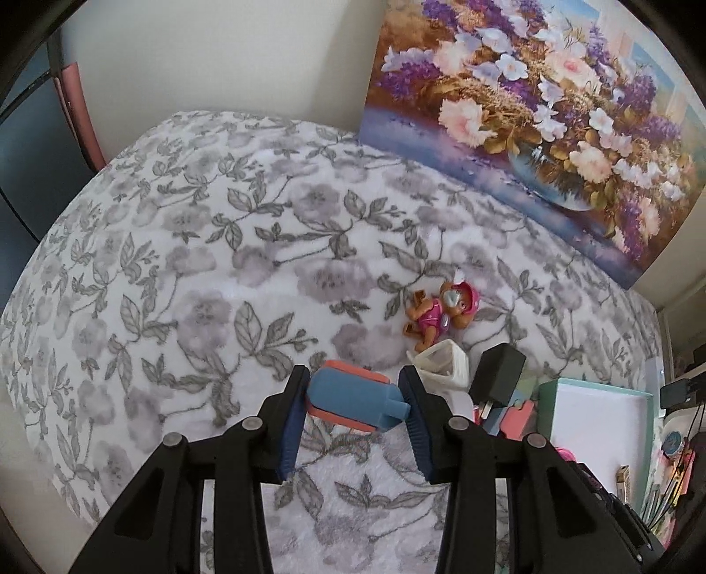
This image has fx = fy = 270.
- Is the surface at column 533, row 200 farther from the camera than the orange-and-blue toy knife located at column 353, row 399, or is it the other way around?
- The surface at column 533, row 200
- If I'm looking through this camera, how far away is the surface at column 464, row 371? Use cm. Roughly is fine.
- 21 cm
- The surface at column 514, row 242 farther than the surface at column 416, row 349 by? Use cm. Roughly is fine.
- 10 cm
